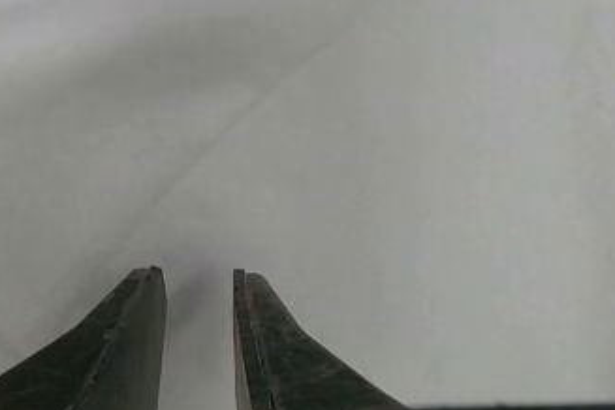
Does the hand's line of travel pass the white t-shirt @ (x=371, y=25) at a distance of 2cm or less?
No.

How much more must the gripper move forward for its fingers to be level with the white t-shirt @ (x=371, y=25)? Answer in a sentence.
Only counting the approach direction, the white t-shirt @ (x=371, y=25) is forward of the fingertip plane by 50mm.

